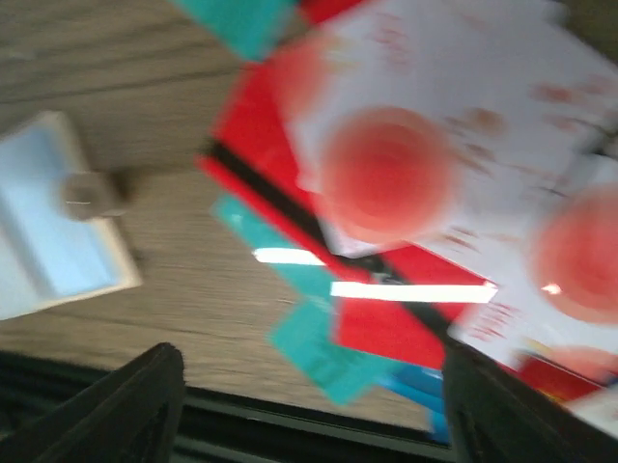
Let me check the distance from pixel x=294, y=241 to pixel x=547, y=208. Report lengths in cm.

10.0 centimetres

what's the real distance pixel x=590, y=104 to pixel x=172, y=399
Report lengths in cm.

15.4 centimetres

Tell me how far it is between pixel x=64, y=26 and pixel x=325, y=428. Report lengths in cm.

25.0 centimetres

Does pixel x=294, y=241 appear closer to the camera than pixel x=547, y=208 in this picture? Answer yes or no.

No

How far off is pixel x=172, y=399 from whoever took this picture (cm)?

9.7 centimetres

